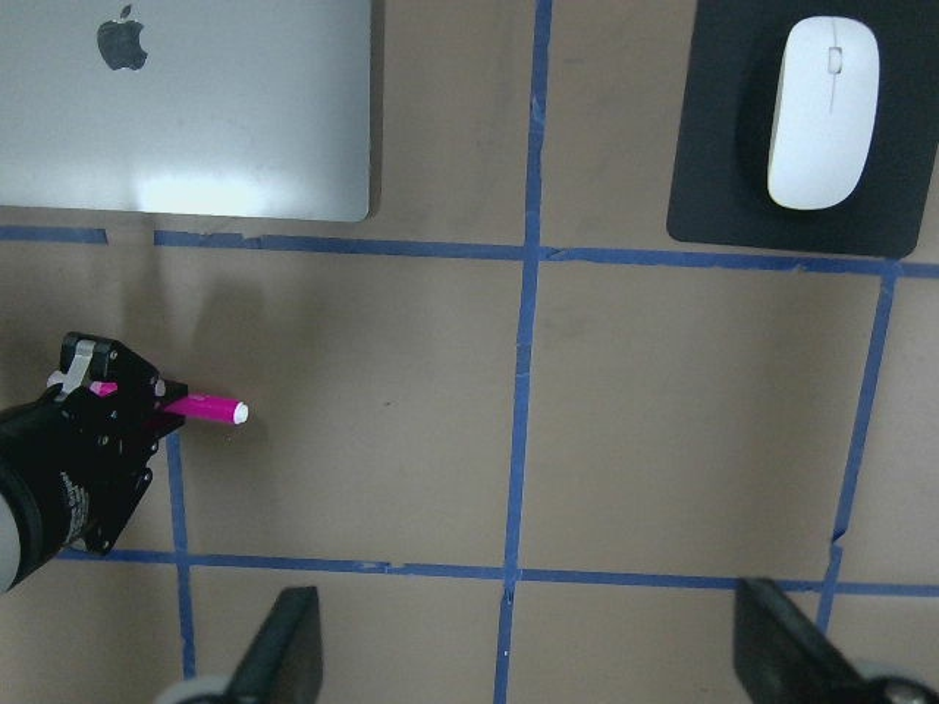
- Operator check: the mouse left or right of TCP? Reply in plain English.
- It's right for the mouse.
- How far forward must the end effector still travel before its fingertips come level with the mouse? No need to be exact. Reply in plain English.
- Estimated 25 centimetres.
